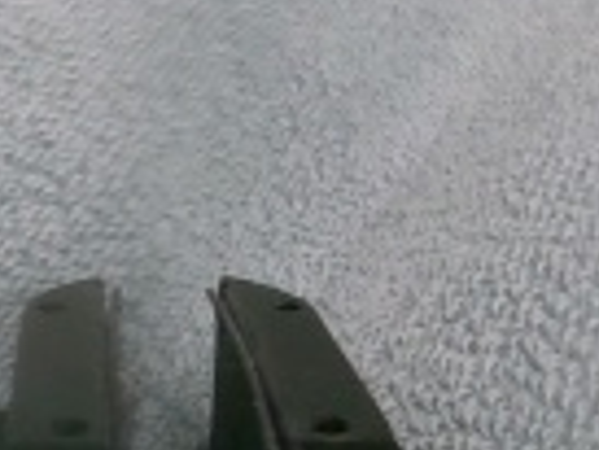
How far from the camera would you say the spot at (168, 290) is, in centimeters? It's about 12.7 centimeters away.
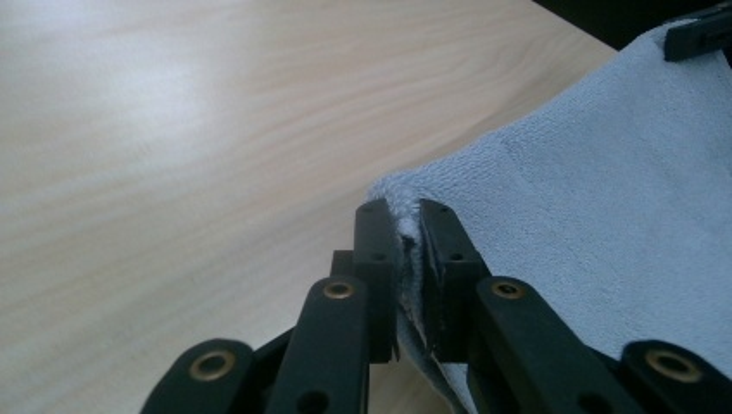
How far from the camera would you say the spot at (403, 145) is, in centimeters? It's about 24.1 centimeters away.
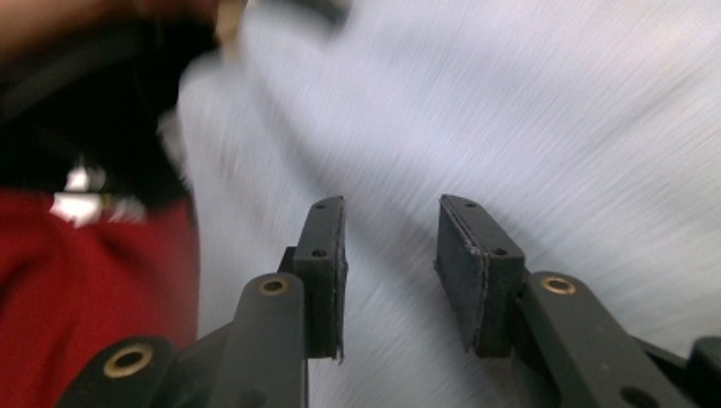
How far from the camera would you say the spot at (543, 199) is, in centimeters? It's about 12.0 centimeters away.
